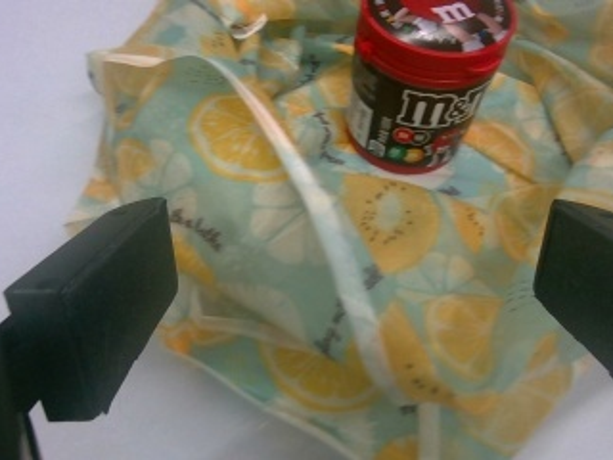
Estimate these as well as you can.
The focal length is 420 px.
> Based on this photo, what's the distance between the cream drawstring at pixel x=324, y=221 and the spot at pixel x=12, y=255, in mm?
About 152 millimetres
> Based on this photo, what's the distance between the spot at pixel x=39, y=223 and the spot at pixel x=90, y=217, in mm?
About 38 millimetres
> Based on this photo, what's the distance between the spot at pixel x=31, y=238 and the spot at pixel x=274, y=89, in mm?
About 136 millimetres
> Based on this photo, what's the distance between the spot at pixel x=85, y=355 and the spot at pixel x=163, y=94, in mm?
About 121 millimetres
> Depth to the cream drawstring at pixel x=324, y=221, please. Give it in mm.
About 126 millimetres
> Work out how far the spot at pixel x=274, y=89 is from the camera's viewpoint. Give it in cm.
About 21.8 centimetres
